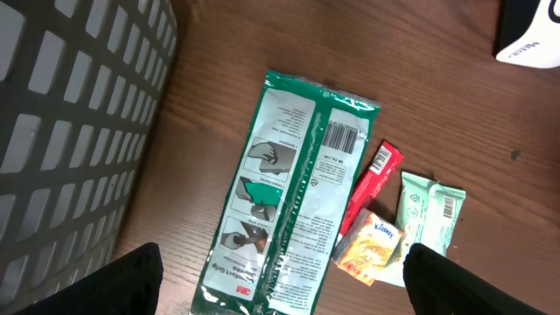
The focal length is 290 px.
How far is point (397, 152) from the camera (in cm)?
34.7
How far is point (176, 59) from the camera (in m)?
0.332
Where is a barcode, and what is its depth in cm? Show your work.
Pixel: (341, 136)
Edges: (325, 132), (354, 141)
Apparent span = sqrt((354 - 325)^2 + (141 - 132)^2) = 30 px
Actual span: about 3.5 cm
Depth = focal length * actual span / apparent span = 290 * 3.5 / 30 = 33.8 cm
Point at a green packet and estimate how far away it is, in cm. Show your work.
Pixel: (263, 274)
Edges: (229, 190), (338, 226)
Apparent span = sqrt((338 - 229)^2 + (226 - 190)^2) = 115 px
Actual span: about 13.0 cm
Depth = focal length * actual span / apparent span = 290 * 13.0 / 115 = 32.8 cm
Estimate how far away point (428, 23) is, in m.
0.359
